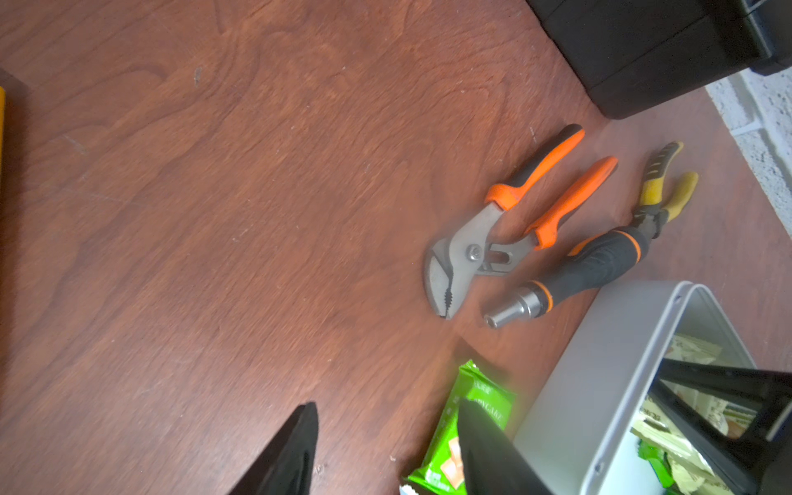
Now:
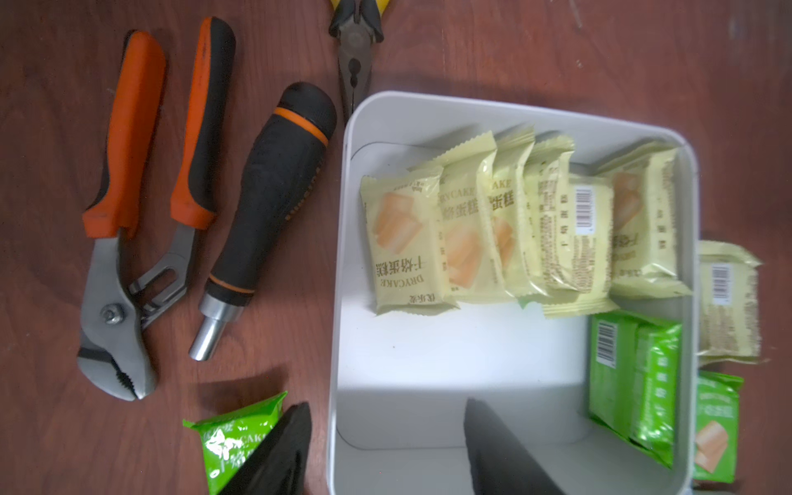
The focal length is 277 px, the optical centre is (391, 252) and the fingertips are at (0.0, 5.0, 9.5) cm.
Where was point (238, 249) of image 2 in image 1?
[568, 284]
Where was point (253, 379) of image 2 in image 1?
[490, 365]
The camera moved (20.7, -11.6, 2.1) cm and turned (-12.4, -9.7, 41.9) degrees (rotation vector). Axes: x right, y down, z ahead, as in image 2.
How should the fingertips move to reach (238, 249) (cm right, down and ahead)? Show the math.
In image 1: (568, 284)
Lens distortion: small
Corrected for the turn = (568, 284) rotated by (12.4, 9.7, -41.9) degrees = (598, 59)
Shift in x = 598 - 238 = 360 px
Pixels from centre = 598 - 391 = 207 px
Depth = (focal length × move right - pixels from centre × move ahead) / shift = (277 × 20.7 - 207 × 2.1) / 360 = (5733.9 - 434.7) / 360 = 5299.2 / 360 = 14.7 cm
Right of the camera = (x - centre x) × depth / focal length = (238 - 391) × 14.7 / 277 = -8.1 cm
Down from the camera = (y - centre y) × depth / focal length = (249 - 252) × 14.7 / 277 = -0.2 cm
Offset = (right, down, depth) - fingertips = (-8.1, -0.2, 14.7) - (0.0, 5.0, 9.5) = (-8.1, -5.2, 5.2) cm
Between the fingers? no
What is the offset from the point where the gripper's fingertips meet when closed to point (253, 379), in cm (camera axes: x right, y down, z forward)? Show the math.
In image 1: (490, 365)
Lens distortion: small
Corrected for the turn = (490, 365) rotated by (12.4, 9.7, -41.9) degrees = (573, 196)
Shift in x = 573 - 253 = 320 px
Pixels from centre = 573 - 391 = 182 px
Depth = (focal length × move right - pixels from centre × move ahead) / shift = (277 × 20.7 - 182 × 2.1) / 320 = (5733.9 - 382.2) / 320 = 5351.7 / 320 = 16.7 cm
Right of the camera ≈ -8.3 cm
Down from the camera ≈ 7.1 cm
Offset = (right, down, depth) - fingertips = (-8.3, 7.1, 16.7) - (0.0, 5.0, 9.5) = (-8.3, 2.1, 7.2) cm
Between the fingers? no
